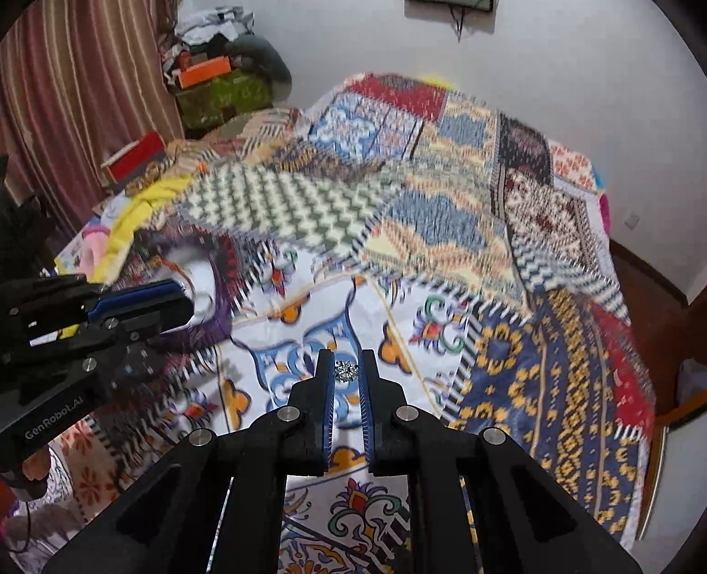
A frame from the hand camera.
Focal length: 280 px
Relative to the camera, the spot at (407, 66) sits at a depth of 105.4 cm.
The camera is separated from the spot at (310, 387) by 9.4 cm.
The spot at (172, 119) lies at roughly 124.6 cm from the camera.
The spot at (119, 340) is at a depth of 9.1 cm.
The spot at (477, 403) lies at roughly 17.1 cm from the camera.
The real-world distance between the spot at (331, 275) and the spot at (172, 119) is approximately 180.7 cm.
